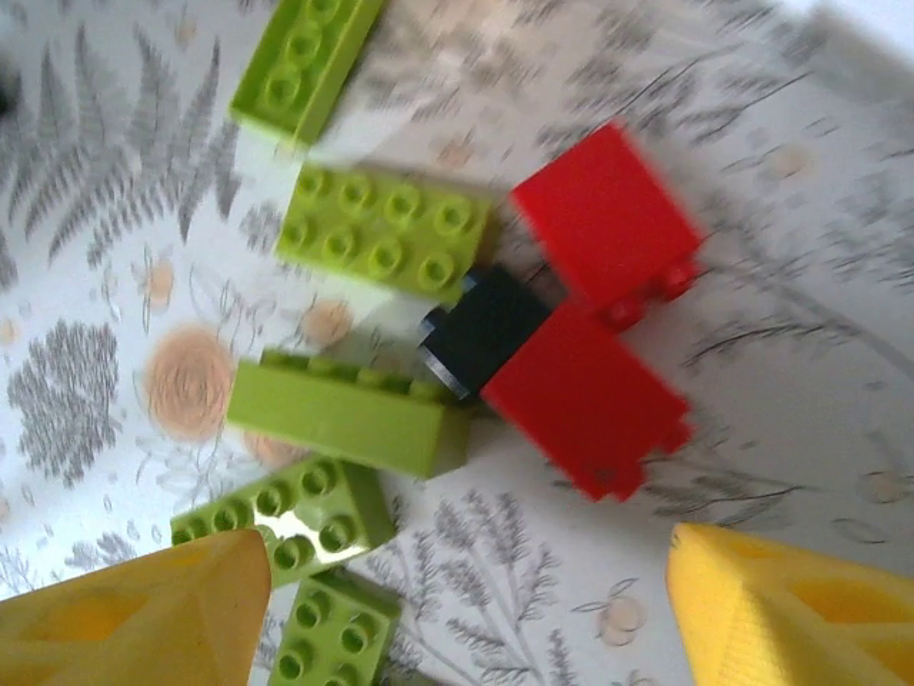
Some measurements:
If the camera swivels sideways, in which direction, right or left, does the lime green brick near x=319, y=510 get centred before it is lost? Left.
When adding a border on one side to centre the lime green brick near x=319, y=510, which side gets the border, left or right? Left.
Would a line sliding down from the top of the photo reach the small lime brick near x=337, y=635 before the lime green brick near x=319, y=510? No.
